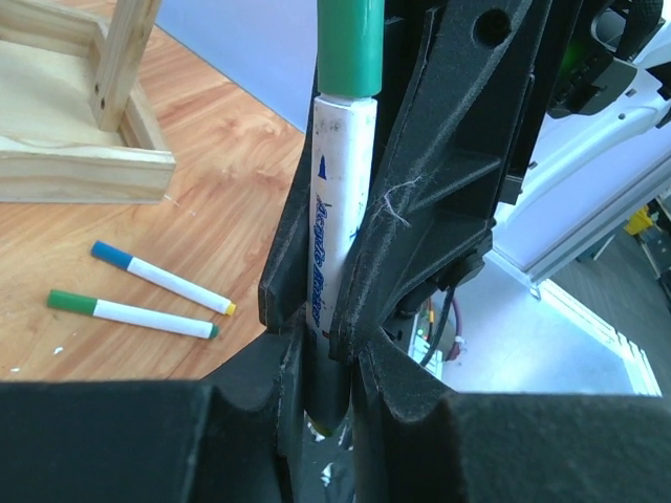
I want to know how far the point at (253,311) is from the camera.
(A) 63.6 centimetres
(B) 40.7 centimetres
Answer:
(B)
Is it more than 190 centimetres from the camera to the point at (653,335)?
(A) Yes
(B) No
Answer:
(A)
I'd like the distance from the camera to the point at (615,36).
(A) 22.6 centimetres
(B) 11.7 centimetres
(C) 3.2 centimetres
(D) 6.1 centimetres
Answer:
(A)
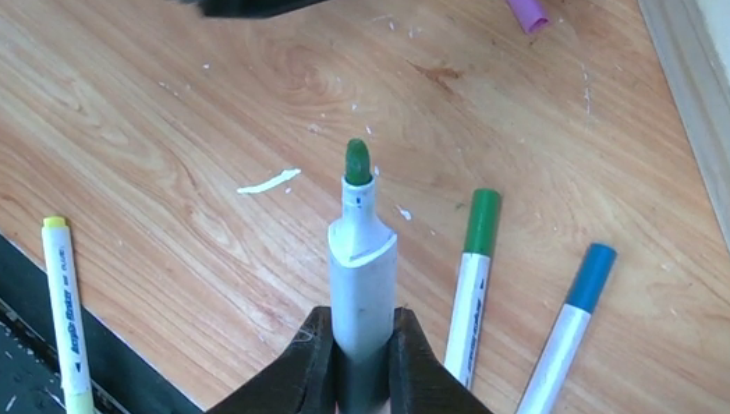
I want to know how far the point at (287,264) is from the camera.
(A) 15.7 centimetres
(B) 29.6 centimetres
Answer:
(B)
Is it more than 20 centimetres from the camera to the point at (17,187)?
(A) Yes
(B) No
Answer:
(A)
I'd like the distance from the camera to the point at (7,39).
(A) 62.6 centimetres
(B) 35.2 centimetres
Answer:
(B)
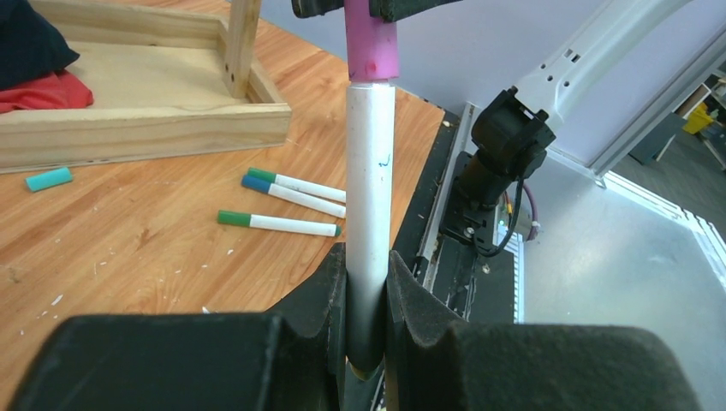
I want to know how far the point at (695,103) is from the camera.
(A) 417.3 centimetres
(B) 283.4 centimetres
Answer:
(A)
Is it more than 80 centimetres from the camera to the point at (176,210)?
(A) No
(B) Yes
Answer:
(A)
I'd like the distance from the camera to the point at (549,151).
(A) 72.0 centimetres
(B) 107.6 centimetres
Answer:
(A)
